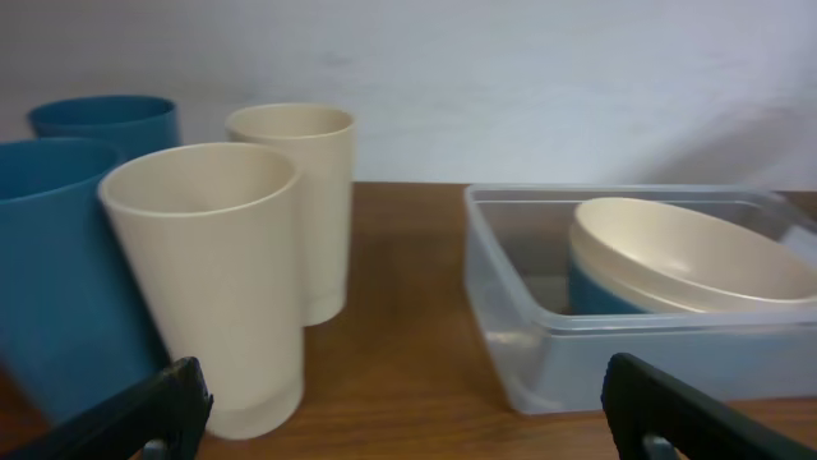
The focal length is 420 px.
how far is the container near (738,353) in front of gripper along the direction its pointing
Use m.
0.131m
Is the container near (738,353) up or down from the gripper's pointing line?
down
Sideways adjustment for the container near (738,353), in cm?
21.1cm to the right
